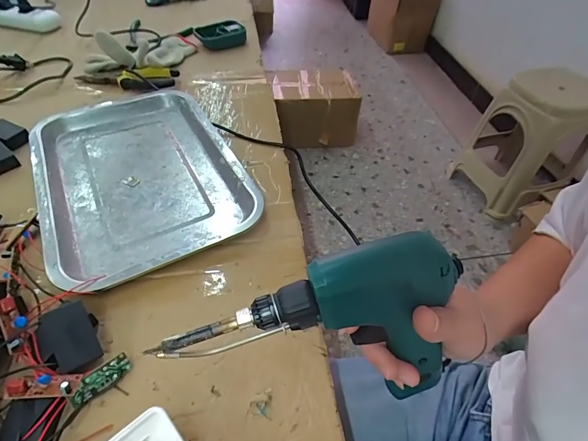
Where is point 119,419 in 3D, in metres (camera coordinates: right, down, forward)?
(-0.127, 0.145, 0.258)

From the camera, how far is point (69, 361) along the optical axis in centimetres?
26.8

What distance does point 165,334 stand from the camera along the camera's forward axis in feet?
0.986

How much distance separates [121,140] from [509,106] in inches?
57.59

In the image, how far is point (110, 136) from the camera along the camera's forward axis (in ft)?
1.583

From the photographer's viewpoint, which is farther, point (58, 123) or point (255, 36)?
point (255, 36)

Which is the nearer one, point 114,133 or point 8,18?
point 114,133

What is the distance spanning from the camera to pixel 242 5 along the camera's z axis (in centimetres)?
87.7

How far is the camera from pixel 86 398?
25.8cm

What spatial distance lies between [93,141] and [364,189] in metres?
1.322

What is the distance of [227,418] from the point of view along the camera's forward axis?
260 mm

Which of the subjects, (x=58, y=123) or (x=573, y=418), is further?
(x=58, y=123)

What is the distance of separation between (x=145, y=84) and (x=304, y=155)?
1.278m

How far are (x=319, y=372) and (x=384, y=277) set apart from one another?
126 mm

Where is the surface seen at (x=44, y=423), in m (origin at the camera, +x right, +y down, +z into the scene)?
(-0.169, 0.138, 0.240)

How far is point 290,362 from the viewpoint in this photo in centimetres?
28.5

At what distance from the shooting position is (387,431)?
402 millimetres

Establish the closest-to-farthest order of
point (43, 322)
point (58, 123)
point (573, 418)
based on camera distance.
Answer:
point (573, 418)
point (43, 322)
point (58, 123)

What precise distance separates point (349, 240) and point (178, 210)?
107.4cm

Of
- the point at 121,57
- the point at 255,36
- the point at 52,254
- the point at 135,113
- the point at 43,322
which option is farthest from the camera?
the point at 255,36

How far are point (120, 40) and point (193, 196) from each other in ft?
1.600

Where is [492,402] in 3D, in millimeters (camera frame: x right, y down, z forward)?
(207, 189, 368)

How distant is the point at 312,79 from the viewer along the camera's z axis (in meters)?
1.743
